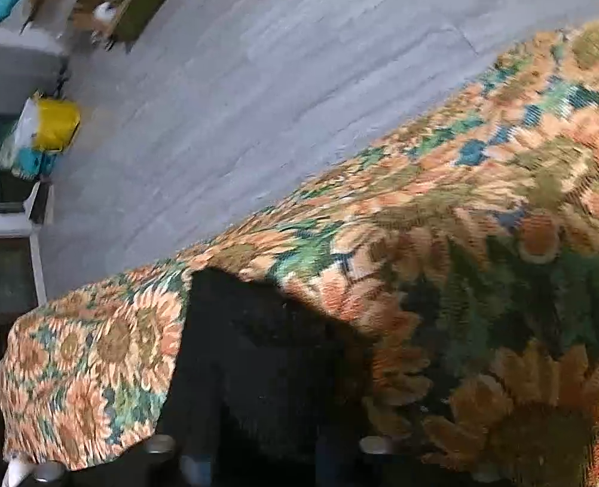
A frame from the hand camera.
The depth of point (421, 475) is 67 mm.
Of point (188, 484) and point (261, 449), the one with the larger depth is point (261, 449).
The distance separating point (188, 484) and point (240, 375) is roughly 49 mm.
The camera is separated from point (498, 326) by 119 mm.
The distance from point (276, 401) to point (261, 449) is 16 mm.
